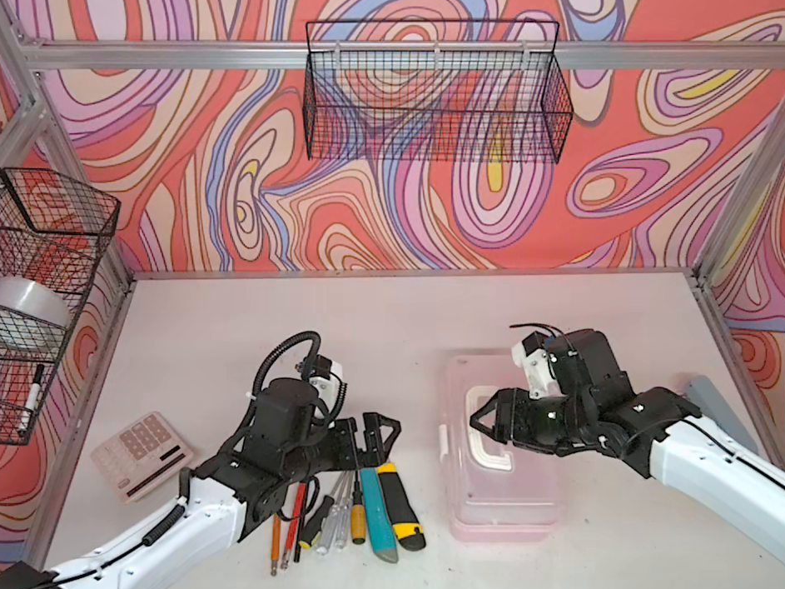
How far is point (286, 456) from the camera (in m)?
0.657
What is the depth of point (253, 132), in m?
1.051
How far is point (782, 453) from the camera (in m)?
1.029
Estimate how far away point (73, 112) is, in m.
1.003
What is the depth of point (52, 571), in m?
0.453
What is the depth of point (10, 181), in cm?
84.2
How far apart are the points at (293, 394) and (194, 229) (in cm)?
65.3
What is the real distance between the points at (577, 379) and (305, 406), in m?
0.296
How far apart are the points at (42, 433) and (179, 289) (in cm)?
39.5
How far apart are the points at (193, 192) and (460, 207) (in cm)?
50.3
